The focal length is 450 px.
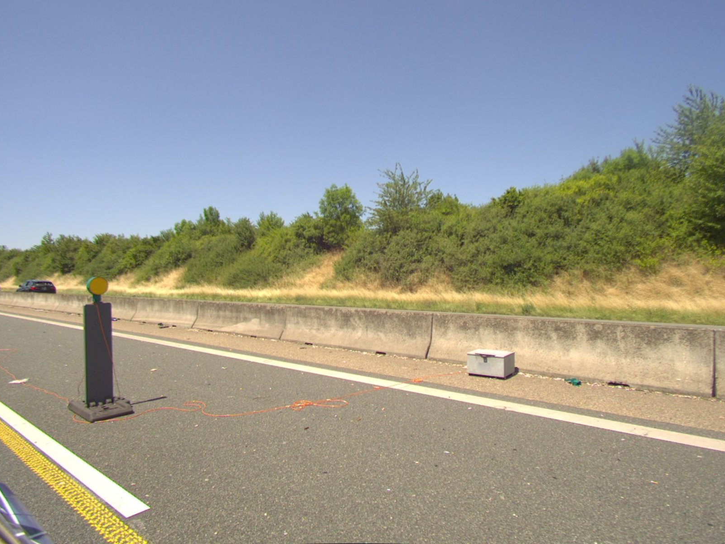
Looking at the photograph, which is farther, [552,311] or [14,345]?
[552,311]

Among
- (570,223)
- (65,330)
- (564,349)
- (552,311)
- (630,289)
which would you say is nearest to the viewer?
(564,349)

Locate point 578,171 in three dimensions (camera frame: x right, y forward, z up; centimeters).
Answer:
(2091, 4390, 948)

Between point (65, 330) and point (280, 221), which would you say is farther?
point (280, 221)

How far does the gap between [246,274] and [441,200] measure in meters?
20.7

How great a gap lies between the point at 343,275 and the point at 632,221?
21921 millimetres

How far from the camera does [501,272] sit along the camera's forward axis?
28.6 m

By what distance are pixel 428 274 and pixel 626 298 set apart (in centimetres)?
1309

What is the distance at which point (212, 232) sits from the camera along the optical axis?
241ft

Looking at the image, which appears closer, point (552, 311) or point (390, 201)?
point (552, 311)

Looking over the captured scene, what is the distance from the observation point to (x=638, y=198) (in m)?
27.5

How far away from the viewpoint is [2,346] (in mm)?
10296

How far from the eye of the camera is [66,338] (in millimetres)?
11462

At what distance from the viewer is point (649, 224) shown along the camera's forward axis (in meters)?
26.8

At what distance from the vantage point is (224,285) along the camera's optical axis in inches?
1893

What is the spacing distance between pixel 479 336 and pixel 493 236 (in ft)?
80.8

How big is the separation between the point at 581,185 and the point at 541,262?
264 inches

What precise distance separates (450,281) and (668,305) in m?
14.0

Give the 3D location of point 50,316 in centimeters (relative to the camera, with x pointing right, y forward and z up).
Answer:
(-1302, 1881, -182)

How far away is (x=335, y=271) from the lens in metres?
39.7

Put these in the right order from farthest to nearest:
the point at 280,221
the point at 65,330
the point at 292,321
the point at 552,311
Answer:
the point at 280,221 > the point at 552,311 > the point at 65,330 > the point at 292,321

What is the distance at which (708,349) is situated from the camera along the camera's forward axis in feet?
18.0

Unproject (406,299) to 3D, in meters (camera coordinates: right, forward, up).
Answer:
(2.84, 29.28, -1.72)
